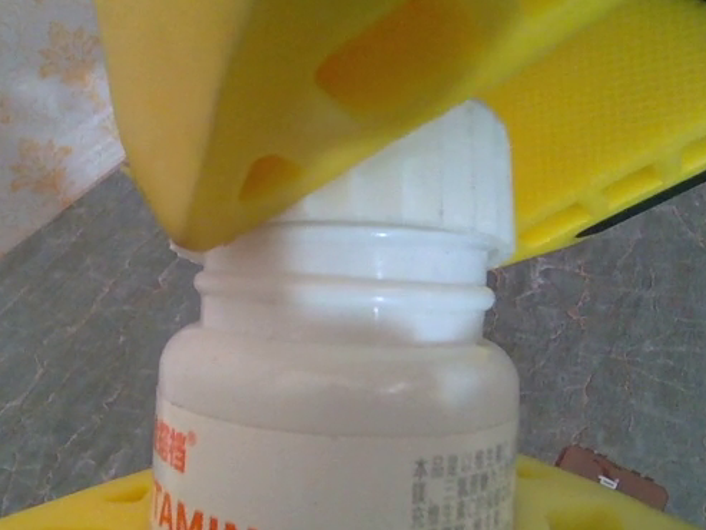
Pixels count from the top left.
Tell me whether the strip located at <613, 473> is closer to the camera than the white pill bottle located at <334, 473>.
no

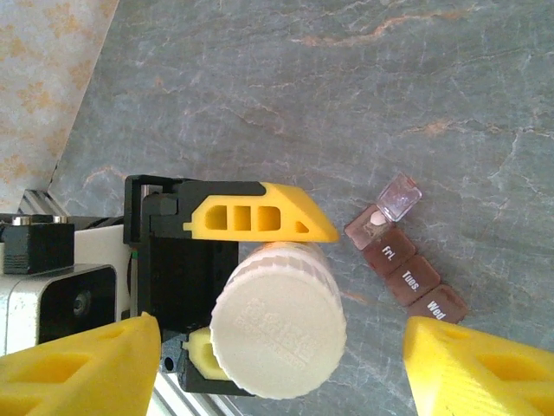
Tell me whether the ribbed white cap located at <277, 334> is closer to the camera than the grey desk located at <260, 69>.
yes

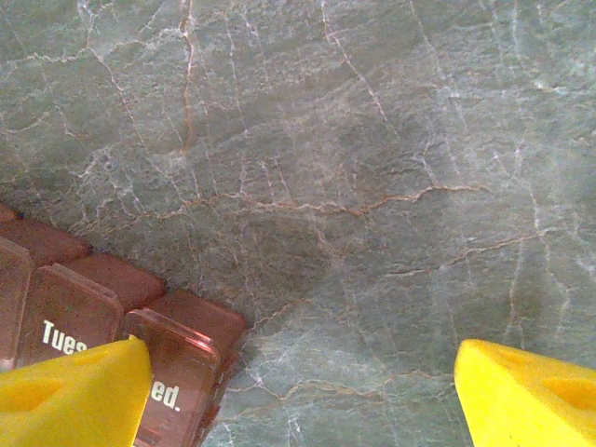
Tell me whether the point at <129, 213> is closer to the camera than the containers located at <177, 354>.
no

